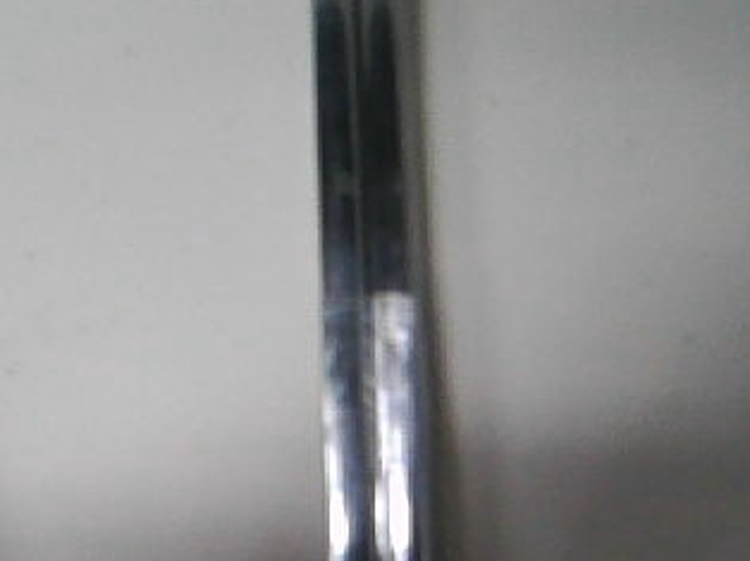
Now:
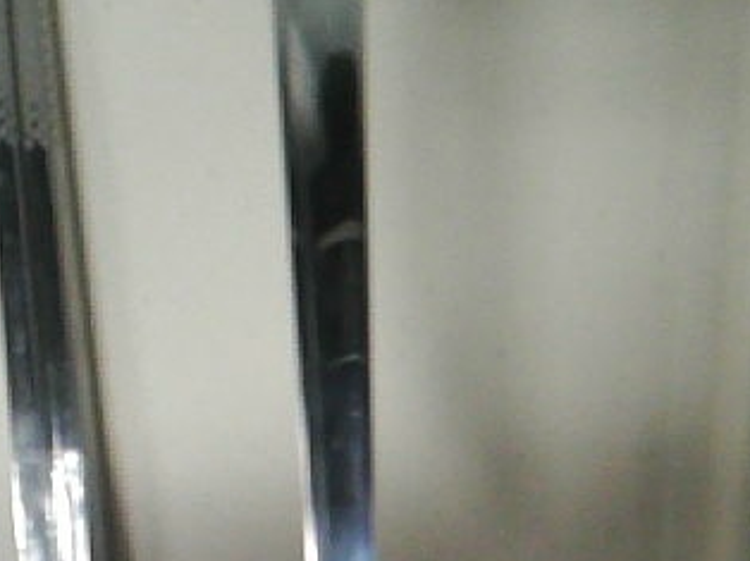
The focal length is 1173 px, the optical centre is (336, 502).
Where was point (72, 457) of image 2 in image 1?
[389, 310]
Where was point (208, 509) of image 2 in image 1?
[560, 374]
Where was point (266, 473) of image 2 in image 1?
[640, 328]
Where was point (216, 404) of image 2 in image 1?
[579, 241]
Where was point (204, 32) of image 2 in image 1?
out of view
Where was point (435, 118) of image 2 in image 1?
out of view
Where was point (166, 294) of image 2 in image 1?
[522, 100]
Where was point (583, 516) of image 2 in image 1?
out of view
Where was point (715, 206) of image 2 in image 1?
out of view
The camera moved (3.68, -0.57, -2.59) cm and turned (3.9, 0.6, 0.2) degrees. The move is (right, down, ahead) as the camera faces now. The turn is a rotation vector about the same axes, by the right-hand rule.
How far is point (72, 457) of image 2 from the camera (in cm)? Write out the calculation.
Match in image 1: (389, 310)
Lens distortion: small
With the camera's turn undone = (389, 310) rotated by (-3.9, -0.6, -0.2) degrees = (376, 391)
Shift in x = 376 - 72 = 304 px
Pixels from centre = 376 - 336 = 40 px
Depth = (focal length * move right - pixels from centre * move ahead) / shift = (1173 * 3.68 - 40 * (-2.59)) / 304 = (4316.64 - (-103.6)) / 304 = 4420.24 / 304 = 14.5 cm
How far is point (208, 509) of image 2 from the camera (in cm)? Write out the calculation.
Match in image 1: (560, 374)
Lens distortion: small
With the camera's turn undone = (560, 374) rotated by (-3.9, -0.6, -0.2) degrees = (546, 454)
Shift in x = 546 - 208 = 338 px
Pixels from centre = 546 - 336 = 210 px
Depth = (focal length * move right - pixels from centre * move ahead) / shift = (1173 * 3.68 - 210 * (-2.59)) / 338 = (4316.64 - (-543.9)) / 338 = 4860.54 / 338 = 14.4 cm
